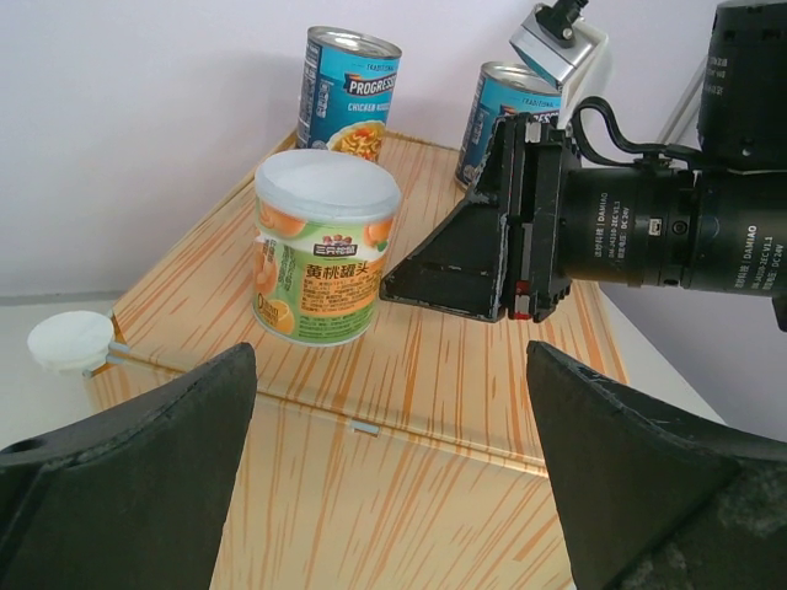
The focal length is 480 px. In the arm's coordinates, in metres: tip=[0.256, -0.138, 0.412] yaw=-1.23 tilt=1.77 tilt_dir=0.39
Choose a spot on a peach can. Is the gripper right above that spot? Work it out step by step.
Peach can: pixel (326, 203)
Where the gripper would land: (347, 492)
Gap right in the image ≈ -0.030 m
Gap up in the image ≈ 0.099 m
Image right, in the arm's axes = (cos(yaw), sin(yaw)) = (cos(-1.23), sin(-1.23)) = (0.334, -0.942)
Image up, in the arm's axes = (-sin(yaw), cos(yaw)) = (0.942, 0.334)
Move = gap right × image right + gap up × image up = -0.030 × (0.334, -0.942) + 0.099 × (0.942, 0.334) = (0.083, 0.061) m
Goal = tip + move = (0.256, -0.138) + (0.083, 0.061) = (0.339, -0.077) m
Length of the move = √(0.083² + 0.061²) = 0.103 m
Lined up (within 0.02 m)? 0.103 ≥ 0.02, so no
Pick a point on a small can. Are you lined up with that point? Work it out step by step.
Small can: pixel (351, 66)
Where the gripper would land: (347, 492)
Gap right in the image ≈ -0.036 m
Gap up in the image ≈ 0.330 m
Image right, in the arm's axes = (cos(yaw), sin(yaw)) = (cos(-1.23), sin(-1.23)) = (0.334, -0.942)
Image up, in the arm's axes = (-sin(yaw), cos(yaw)) = (0.942, 0.334)
Move = gap right × image right + gap up × image up = -0.036 × (0.334, -0.942) + 0.330 × (0.942, 0.334) = (0.299, 0.144) m
Goal = tip + move = (0.256, -0.138) + (0.299, 0.144) = (0.555, 0.006) m
Length of the move = √(0.299² + 0.144²) = 0.332 m
Lined up (within 0.02 m)? 0.332 ≥ 0.02, so no
